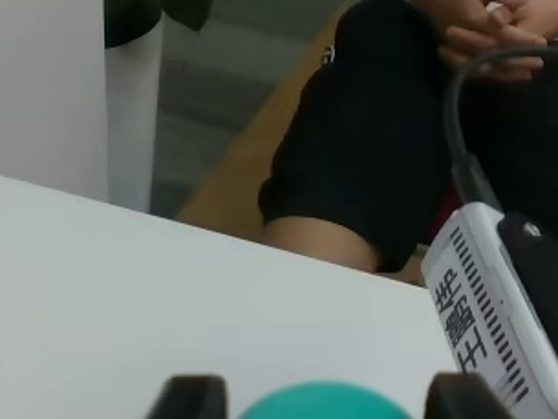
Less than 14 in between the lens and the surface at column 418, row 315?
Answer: nope
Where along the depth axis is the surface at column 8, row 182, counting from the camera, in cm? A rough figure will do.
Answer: Looks like 75 cm.
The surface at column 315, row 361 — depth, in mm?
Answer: About 633 mm.
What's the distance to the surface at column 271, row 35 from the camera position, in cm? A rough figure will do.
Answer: The depth is 250 cm.
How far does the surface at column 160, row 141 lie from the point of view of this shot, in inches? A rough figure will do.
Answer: 83 in, roughly.
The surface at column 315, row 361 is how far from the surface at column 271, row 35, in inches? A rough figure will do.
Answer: 76 in
